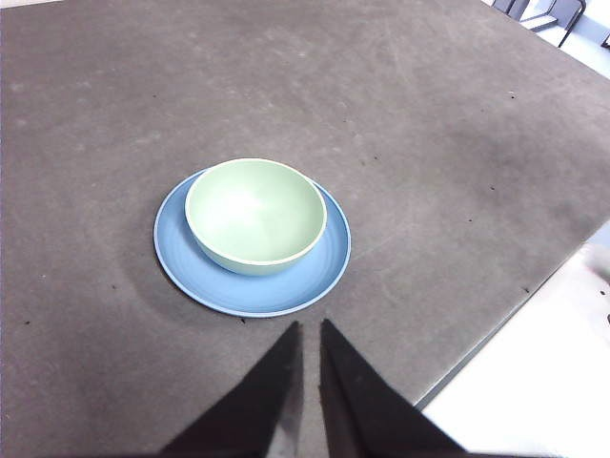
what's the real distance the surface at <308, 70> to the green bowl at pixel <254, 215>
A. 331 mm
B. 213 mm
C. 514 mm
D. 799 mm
A

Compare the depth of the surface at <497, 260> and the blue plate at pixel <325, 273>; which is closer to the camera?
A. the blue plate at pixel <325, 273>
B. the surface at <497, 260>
A

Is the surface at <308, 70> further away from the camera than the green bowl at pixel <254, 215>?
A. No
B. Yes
B

